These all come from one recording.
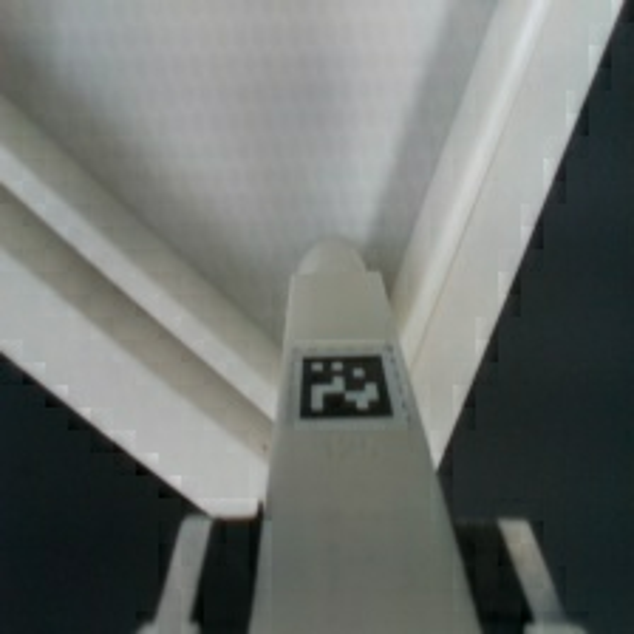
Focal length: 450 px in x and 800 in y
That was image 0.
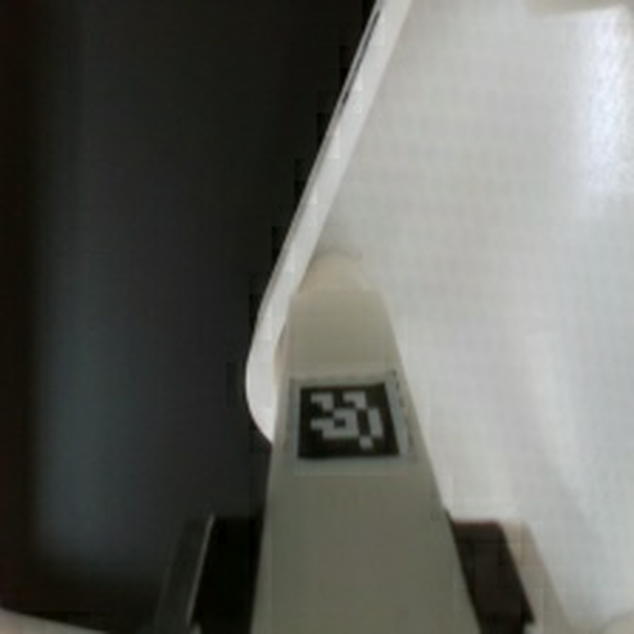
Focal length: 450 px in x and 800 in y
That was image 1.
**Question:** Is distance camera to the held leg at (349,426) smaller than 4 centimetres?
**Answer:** no

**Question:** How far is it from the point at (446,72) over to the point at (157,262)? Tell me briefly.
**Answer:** About 11.6 centimetres.

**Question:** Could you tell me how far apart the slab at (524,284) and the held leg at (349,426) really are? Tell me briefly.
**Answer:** 12.2 centimetres

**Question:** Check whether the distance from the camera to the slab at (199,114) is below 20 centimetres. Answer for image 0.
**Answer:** yes

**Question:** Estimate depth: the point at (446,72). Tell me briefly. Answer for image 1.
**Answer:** The depth is 16.3 centimetres.

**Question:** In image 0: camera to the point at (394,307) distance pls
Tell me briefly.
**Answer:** That's 17.6 centimetres.

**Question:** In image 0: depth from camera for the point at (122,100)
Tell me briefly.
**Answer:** Around 16.7 centimetres.

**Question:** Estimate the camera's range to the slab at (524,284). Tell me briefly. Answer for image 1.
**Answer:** It's 17.6 centimetres away.

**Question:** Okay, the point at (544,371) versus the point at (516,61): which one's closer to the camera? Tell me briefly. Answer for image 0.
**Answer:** Going with the point at (516,61).

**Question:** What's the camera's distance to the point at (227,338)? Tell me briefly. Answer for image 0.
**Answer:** Roughly 16.4 centimetres from the viewpoint.

